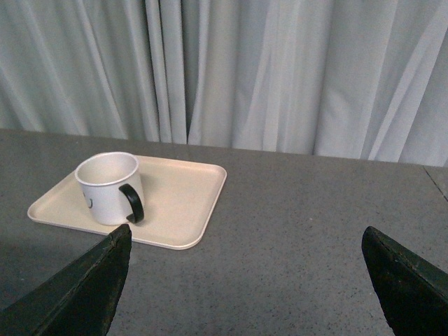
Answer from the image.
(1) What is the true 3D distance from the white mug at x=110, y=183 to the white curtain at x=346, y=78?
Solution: 452 mm
